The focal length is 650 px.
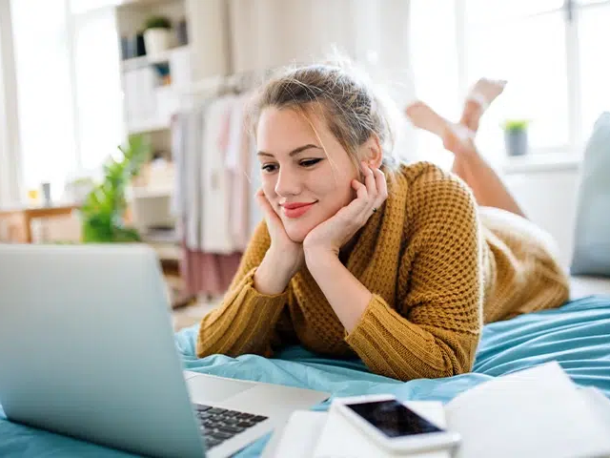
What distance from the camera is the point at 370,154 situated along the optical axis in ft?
4.08

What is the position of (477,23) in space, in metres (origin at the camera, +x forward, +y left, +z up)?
(3.21, -0.86, 1.02)

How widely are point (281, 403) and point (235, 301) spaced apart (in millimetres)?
372

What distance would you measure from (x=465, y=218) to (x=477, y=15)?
2.38 metres

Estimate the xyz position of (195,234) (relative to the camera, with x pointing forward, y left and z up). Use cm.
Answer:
(356, 60, -3)

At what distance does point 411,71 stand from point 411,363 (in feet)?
7.55

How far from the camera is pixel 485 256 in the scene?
139cm

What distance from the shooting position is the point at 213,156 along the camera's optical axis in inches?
135

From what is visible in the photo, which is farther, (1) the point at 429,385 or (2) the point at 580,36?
(2) the point at 580,36

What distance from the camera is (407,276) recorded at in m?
1.20

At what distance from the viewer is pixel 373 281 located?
120cm

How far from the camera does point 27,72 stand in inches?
221

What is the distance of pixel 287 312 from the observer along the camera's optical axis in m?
1.37

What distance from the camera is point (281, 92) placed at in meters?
1.18

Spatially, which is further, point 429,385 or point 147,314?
point 429,385

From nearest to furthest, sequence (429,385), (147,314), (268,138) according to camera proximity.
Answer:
(147,314) → (429,385) → (268,138)

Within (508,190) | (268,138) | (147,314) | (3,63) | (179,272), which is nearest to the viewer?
(147,314)

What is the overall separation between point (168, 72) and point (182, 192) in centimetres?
102

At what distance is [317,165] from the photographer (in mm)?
1141

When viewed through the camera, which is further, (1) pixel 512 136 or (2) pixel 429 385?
(1) pixel 512 136

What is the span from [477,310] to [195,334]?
2.21 feet

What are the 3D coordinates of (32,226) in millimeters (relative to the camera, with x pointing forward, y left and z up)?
(3955, 1650, 14)

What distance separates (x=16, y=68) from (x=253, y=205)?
3428 mm
